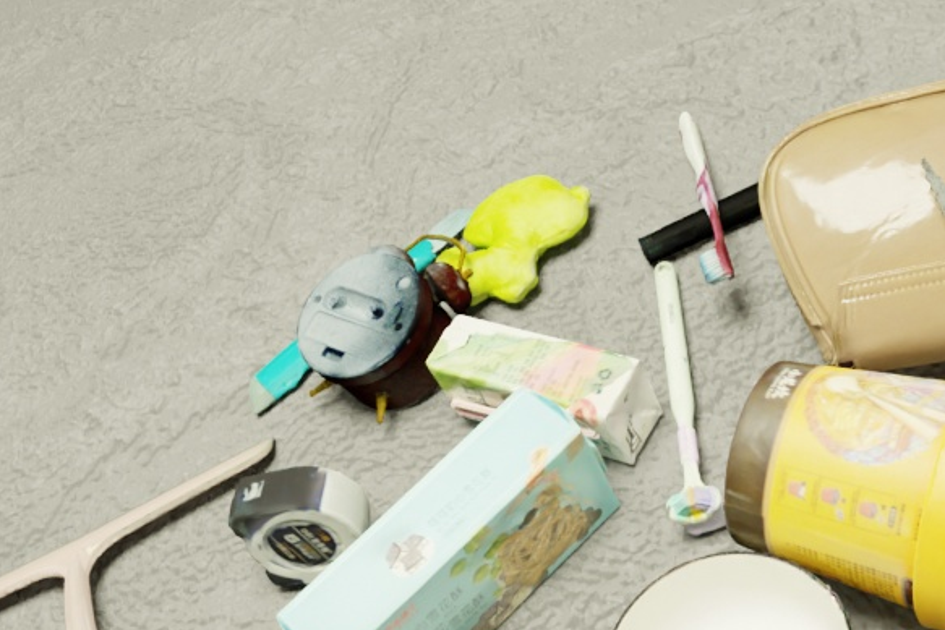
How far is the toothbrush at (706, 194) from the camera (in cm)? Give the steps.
Edge pixels: (682, 111), (720, 281)
Actual size parallel to the image plane ≈ 10.4 cm
Size in the image = sqrt((720 - 682)^2 + (281 - 111)^2) = 174 px
Focal length ≈ 1490 px
Distance from the camera = focal length * actual size / size in the image = 1490 * 10.4 / 174 = 89.1 cm
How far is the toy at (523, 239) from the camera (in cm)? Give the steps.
Edge pixels: (567, 185), (472, 304)
Actual size parallel to the image plane ≈ 9.4 cm
Size in the image = sqrt((567 - 472)^2 + (304 - 185)^2) = 152 px
Distance from the camera = focal length * actual size / size in the image = 1490 * 9.4 / 152 = 92.1 cm
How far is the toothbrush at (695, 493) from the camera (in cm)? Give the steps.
Edge pixels: (673, 263), (698, 535)
Actual size parallel to the image plane ≈ 15.0 cm
Size in the image = sqrt((698 - 673)^2 + (535 - 263)^2) = 273 px
Distance from the camera = focal length * actual size / size in the image = 1490 * 15.0 / 273 = 81.9 cm
